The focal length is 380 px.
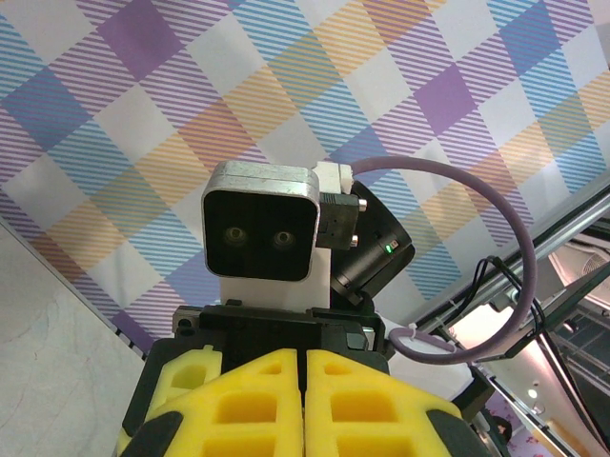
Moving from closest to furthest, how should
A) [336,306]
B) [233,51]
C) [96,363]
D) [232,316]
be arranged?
1. [232,316]
2. [336,306]
3. [96,363]
4. [233,51]

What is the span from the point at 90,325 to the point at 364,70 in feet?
1.859

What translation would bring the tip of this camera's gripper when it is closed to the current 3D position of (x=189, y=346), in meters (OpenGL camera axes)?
(-0.043, -0.009, -0.050)

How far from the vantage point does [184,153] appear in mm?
597

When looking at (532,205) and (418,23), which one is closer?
(418,23)

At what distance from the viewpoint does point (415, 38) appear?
60.6 centimetres

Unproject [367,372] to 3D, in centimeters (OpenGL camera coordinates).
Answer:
(1.4, -2.9, -7.7)

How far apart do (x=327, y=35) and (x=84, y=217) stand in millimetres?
482

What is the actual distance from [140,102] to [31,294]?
309 mm

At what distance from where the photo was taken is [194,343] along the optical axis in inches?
5.74

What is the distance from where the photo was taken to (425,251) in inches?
28.19

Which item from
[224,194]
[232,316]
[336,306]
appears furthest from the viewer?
[336,306]

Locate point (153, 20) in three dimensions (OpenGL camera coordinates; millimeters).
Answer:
(-213, 307, -543)

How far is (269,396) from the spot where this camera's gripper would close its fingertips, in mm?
23

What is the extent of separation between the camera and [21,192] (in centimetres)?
56.9

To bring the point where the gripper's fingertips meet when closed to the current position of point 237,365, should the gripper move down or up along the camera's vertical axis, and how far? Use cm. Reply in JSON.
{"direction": "down", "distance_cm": 1.9}

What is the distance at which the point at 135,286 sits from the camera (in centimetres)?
63.4

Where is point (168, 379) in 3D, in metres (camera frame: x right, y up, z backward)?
(-0.044, -0.051, -0.126)

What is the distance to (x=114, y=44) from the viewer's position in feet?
1.782

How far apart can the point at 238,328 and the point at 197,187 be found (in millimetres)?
490

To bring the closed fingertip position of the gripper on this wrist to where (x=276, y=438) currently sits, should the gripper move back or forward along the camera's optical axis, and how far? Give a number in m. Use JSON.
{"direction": "back", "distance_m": 0.036}

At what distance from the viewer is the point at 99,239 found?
0.606 metres

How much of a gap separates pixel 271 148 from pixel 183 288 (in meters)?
0.284

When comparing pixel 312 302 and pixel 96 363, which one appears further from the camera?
pixel 96 363

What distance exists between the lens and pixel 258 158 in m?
0.619

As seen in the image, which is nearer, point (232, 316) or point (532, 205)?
point (232, 316)

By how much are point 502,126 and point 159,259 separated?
651 millimetres
